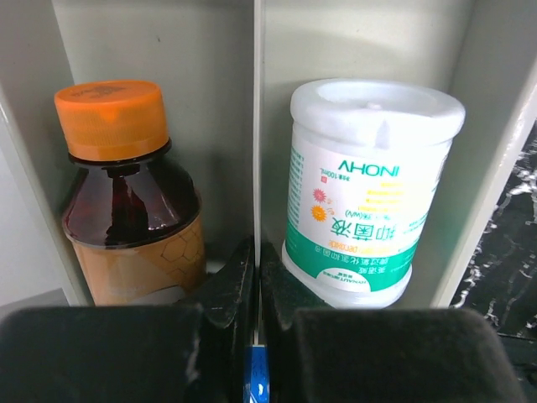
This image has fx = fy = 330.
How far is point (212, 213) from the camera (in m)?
0.182
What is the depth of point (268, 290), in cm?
8.8
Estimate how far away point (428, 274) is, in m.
0.167
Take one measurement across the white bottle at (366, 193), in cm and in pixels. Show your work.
True size ≈ 5.3 cm
Edges: (289, 189), (432, 198)
Size in pixels = sqrt((432 - 289)^2 + (198 - 189)^2) = 143 px
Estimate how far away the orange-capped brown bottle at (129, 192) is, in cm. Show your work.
True size ≈ 4.4 cm
Edges: (69, 198), (193, 187)
Size in pixels = sqrt((193 - 69)^2 + (198 - 187)^2) = 124 px
Distance = focal length * true size / size in pixels = 330 * 4.4 / 124 = 11.7 cm
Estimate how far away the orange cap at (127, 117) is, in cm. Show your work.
True size ≈ 3.2 cm
Edges: (62, 127), (164, 112)
Size in pixels = sqrt((164 - 62)^2 + (127 - 112)^2) = 103 px
Distance = focal length * true size / size in pixels = 330 * 3.2 / 103 = 10.3 cm
